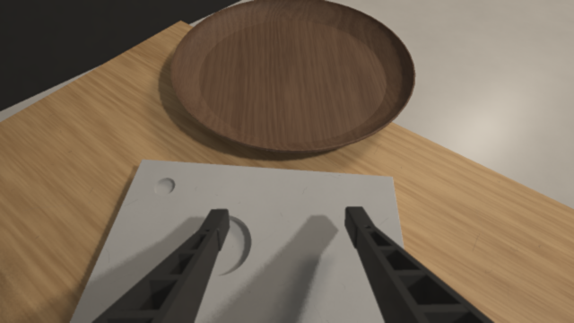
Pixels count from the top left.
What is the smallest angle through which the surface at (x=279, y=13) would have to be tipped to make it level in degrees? 30
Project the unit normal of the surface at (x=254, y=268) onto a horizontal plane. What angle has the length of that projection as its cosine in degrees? 90
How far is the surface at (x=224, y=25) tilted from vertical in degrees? 58
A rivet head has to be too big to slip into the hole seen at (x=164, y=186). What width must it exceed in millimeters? 12
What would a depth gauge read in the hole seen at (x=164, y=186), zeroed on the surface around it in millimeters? 3
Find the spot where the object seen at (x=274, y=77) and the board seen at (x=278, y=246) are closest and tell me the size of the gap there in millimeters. 11
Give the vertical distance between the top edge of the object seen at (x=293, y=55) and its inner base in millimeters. 14
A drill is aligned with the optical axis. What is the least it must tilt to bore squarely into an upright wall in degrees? 55
